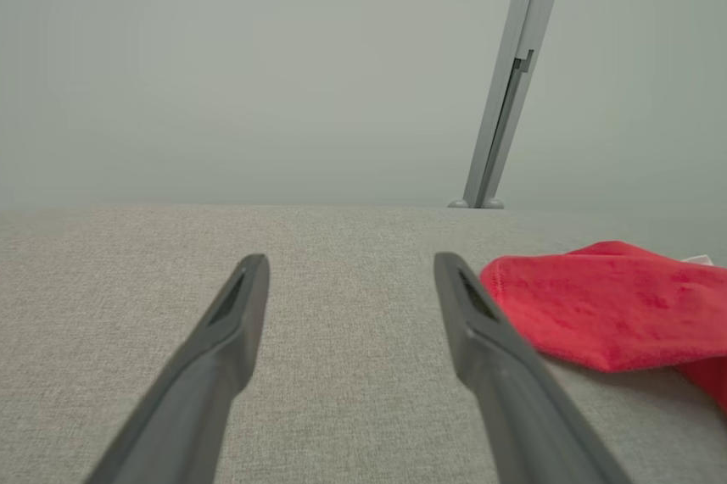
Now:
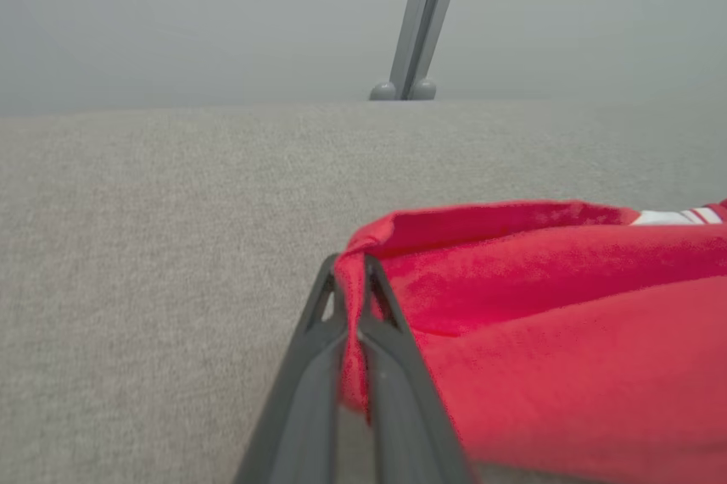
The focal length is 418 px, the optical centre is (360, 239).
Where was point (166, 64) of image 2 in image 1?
[295, 182]
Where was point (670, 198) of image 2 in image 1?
hidden
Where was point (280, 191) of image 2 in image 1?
[374, 251]
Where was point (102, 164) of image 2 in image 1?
[269, 230]
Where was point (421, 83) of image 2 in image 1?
[490, 201]
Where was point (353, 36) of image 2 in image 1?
[434, 165]
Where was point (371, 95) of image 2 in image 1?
[449, 206]
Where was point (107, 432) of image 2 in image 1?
[276, 348]
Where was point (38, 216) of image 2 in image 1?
[237, 252]
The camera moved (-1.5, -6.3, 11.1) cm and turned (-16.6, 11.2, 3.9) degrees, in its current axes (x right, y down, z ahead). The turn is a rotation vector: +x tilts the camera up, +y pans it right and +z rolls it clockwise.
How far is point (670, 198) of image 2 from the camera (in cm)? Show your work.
In image 1: hidden, so can't triangulate
Estimated depth ~ 27.2 cm
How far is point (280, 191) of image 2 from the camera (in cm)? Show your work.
In image 1: (374, 251)
Lens distortion: small
With the camera's turn undone = (374, 251) rotated by (16.6, -11.2, -3.9) degrees = (287, 128)
Disparity in y = 128 - 191 = -63 px
Pixels from centre = 128 - 239 = -111 px
Depth = (focal length * move down - pixels from centre * move ahead) / disparity = (418 * (-6.3) - (-111) * 11.1) / (-63) = (-2633.4 - (-1232.1)) / (-63) = -1401.3 / (-63) = 22.2 cm
